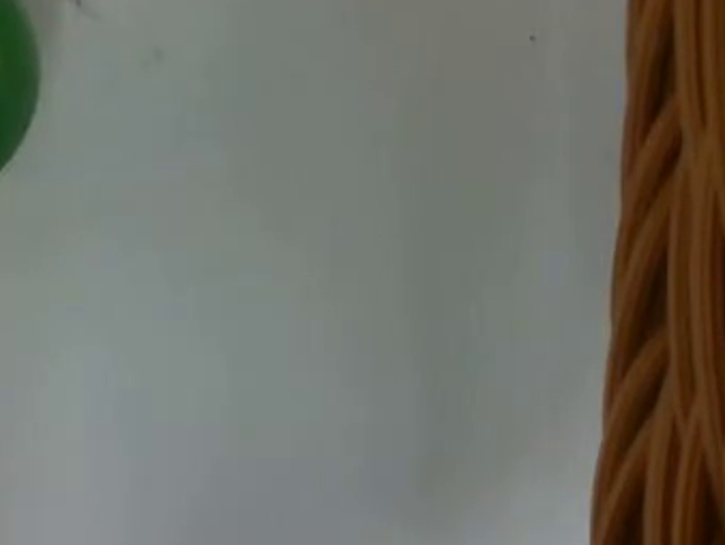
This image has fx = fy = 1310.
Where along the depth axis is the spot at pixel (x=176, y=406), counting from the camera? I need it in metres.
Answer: About 0.262 m.
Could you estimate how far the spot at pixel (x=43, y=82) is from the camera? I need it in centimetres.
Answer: About 23.7 cm.
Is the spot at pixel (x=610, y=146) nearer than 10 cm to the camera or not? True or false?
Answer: False.
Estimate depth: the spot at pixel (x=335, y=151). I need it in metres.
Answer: About 0.275 m.
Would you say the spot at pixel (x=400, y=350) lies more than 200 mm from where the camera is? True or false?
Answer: True.
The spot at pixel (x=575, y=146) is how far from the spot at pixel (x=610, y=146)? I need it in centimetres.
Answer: About 1.1 cm.
